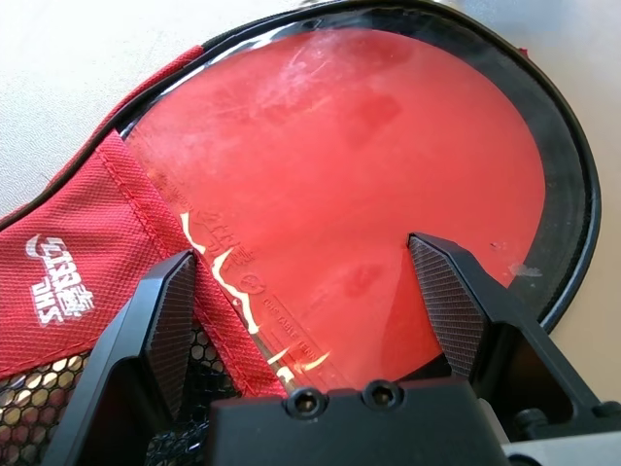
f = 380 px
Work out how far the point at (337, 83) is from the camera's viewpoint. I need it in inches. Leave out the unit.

6.5

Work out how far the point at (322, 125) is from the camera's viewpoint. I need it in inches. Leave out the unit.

6.1

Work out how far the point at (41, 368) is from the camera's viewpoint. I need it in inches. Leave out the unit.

4.7

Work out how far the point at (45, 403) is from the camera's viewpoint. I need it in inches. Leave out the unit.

4.6

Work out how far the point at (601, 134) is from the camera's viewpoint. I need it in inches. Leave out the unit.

6.2

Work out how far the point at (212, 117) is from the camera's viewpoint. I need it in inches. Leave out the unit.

6.3

